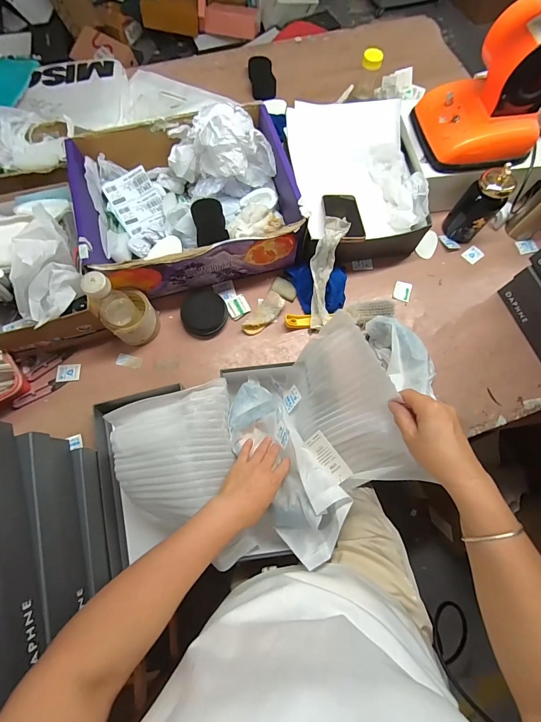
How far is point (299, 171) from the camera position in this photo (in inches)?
28.43

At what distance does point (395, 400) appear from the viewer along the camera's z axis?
1.427 ft

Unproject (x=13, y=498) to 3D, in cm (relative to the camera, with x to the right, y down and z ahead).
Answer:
(-30.5, 16.3, 39.1)

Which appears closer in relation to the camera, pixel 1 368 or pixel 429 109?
pixel 1 368

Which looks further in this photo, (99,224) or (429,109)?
(429,109)

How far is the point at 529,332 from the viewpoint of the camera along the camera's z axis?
685 mm

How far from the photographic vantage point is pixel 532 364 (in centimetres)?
68.3

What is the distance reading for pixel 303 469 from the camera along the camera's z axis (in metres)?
0.503

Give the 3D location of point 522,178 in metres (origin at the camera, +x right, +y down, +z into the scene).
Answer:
(0.540, -0.390, 0.705)

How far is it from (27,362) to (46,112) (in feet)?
1.949

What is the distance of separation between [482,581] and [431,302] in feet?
1.775

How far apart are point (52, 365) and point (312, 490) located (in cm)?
55.8

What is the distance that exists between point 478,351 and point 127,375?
2.368ft

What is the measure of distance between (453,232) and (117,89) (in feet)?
2.986

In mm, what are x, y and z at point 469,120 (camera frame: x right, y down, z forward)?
(383, -465, 636)

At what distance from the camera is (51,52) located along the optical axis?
1.807 meters

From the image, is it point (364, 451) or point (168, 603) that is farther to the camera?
point (364, 451)

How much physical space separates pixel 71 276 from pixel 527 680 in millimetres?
773

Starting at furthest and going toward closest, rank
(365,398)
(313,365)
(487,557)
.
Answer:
(313,365) > (365,398) > (487,557)

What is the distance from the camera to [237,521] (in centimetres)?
40.8

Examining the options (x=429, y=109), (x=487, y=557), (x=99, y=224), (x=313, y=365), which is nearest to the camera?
(x=487, y=557)

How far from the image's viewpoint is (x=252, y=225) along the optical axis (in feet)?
2.181

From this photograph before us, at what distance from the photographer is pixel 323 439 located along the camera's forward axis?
50.6 centimetres
